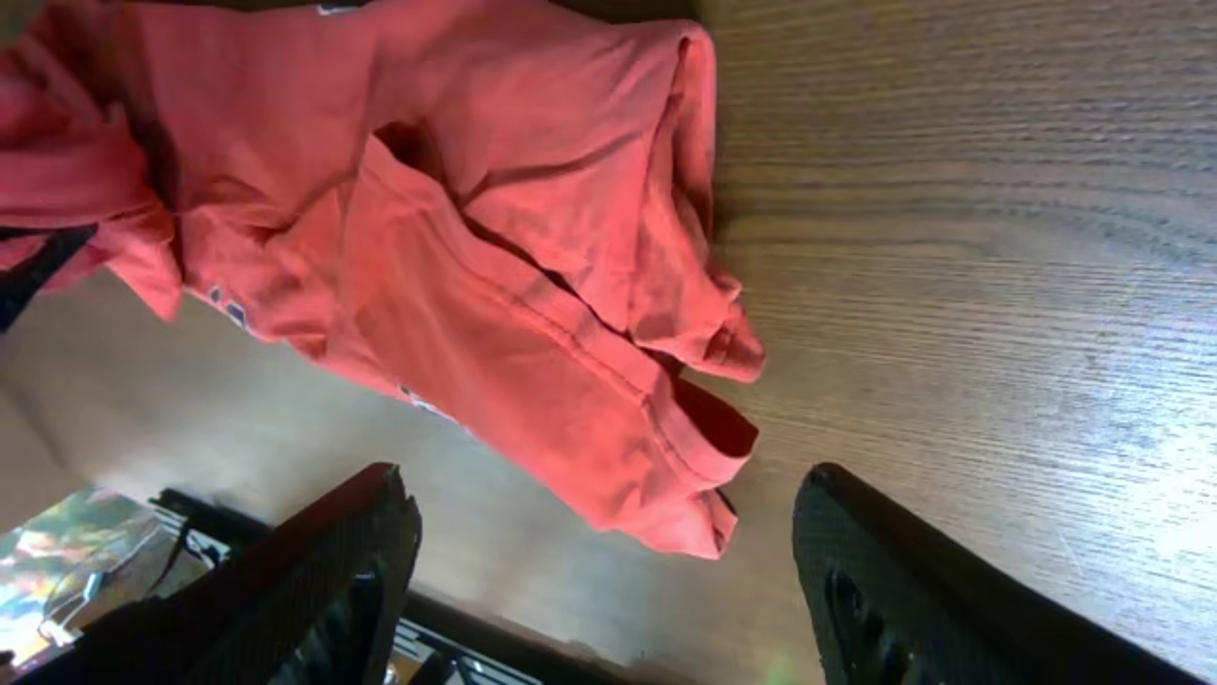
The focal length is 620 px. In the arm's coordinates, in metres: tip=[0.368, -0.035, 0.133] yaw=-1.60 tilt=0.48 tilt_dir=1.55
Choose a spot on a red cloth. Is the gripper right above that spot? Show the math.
Red cloth: at (432, 160)
Spot straight below the gripper: (806, 280)
Offset right in the image ≈ -0.130 m
Offset up in the image ≈ 0.037 m
Image right, in the arm's axes = (cos(yaw), sin(yaw)) = (cos(-1.60), sin(-1.60)) = (-0.029, -1.000)
Image up, in the arm's axes = (-sin(yaw), cos(yaw)) = (1.000, -0.029)
Move = offset right × image right + offset up × image up = -0.130 × (-0.029, -1.000) + 0.037 × (1.000, -0.029) = (0.041, 0.129) m
Goal = tip + move = (0.368, -0.035) + (0.041, 0.129) = (0.409, 0.094) m
Distance to move = √(0.041² + 0.129²) = 0.135 m
Lined up (within 0.02 m)? 0.135 ≥ 0.02, so no
